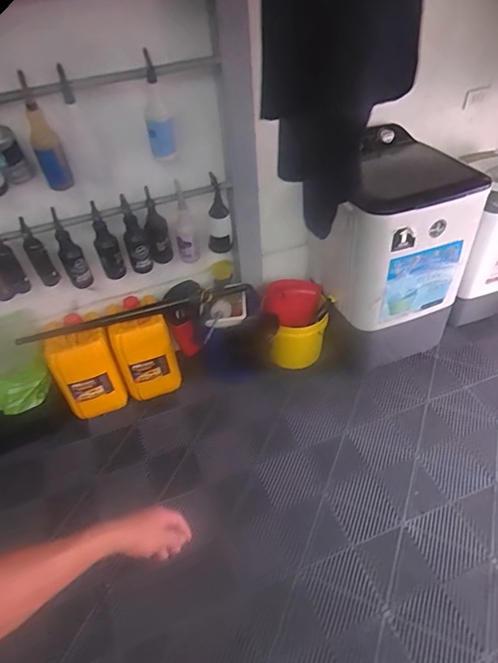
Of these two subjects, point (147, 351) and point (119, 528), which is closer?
point (119, 528)

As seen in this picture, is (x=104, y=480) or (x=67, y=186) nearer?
(x=67, y=186)

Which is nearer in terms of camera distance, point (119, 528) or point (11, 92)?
point (119, 528)

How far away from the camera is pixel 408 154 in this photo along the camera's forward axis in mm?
1681

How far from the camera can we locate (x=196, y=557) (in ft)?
4.888

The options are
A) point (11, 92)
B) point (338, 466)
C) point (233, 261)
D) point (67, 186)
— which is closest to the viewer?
point (11, 92)

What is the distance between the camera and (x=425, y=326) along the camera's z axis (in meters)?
1.897

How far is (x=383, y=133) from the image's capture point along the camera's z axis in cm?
172.1

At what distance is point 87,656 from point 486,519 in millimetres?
1352

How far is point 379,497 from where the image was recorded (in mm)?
1560

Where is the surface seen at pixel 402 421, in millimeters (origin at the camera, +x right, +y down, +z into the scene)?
(636, 374, 1779)

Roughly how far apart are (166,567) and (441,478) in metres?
1.034

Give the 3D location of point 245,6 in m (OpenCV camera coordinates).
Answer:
(-0.010, -0.984, 1.301)

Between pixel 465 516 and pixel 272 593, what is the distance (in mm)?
715

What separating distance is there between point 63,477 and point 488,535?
159.5cm

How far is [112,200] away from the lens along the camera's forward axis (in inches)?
59.37

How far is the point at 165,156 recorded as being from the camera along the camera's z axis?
149.5 cm

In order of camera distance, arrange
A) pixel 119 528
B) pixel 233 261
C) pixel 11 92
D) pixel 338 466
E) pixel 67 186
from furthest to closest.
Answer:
pixel 233 261 > pixel 338 466 > pixel 67 186 > pixel 11 92 > pixel 119 528

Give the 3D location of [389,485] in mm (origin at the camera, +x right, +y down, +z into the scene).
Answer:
(519, 570, 1588)

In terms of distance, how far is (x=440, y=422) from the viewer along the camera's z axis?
177.8 cm

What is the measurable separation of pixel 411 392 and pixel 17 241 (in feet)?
5.402

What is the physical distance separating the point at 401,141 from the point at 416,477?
1.326 metres

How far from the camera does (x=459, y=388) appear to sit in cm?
188.1
